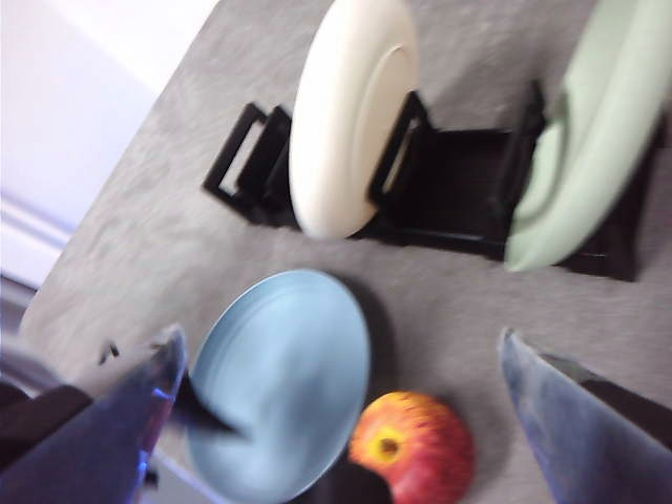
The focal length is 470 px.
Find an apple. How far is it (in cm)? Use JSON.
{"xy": [415, 442], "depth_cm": 27.1}
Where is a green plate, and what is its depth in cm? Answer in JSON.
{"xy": [588, 138], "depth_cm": 19.7}
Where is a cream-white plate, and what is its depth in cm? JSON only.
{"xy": [347, 117], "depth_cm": 29.7}
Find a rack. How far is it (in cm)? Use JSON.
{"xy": [462, 201], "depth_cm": 40.3}
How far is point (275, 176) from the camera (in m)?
0.452
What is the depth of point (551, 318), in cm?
32.2
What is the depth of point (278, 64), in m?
0.699
